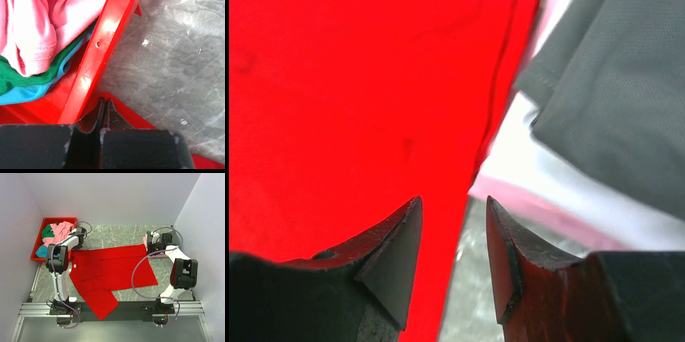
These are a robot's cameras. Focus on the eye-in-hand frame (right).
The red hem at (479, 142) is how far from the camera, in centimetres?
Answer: 18.2 cm
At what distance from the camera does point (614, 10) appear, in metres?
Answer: 0.127 m
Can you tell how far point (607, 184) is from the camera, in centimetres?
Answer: 14.8 cm
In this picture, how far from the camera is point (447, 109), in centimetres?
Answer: 18.9 cm
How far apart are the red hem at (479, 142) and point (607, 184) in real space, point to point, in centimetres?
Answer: 7.8 cm
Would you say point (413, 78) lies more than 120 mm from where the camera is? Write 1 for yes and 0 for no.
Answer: 1
